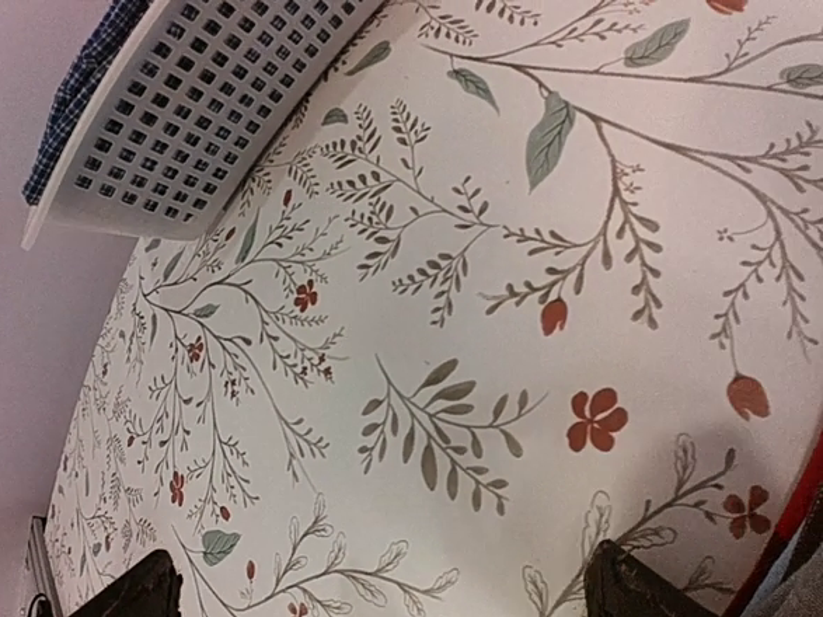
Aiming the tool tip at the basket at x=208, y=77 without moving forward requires 0.082 m left and 0.115 m up.
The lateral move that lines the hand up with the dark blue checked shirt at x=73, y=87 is 0.137 m left.
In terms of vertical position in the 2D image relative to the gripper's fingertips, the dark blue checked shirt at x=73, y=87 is further up.
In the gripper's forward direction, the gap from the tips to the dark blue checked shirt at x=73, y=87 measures 0.134 m.
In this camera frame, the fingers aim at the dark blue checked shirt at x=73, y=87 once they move up.
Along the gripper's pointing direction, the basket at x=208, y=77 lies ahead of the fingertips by 0.171 m.
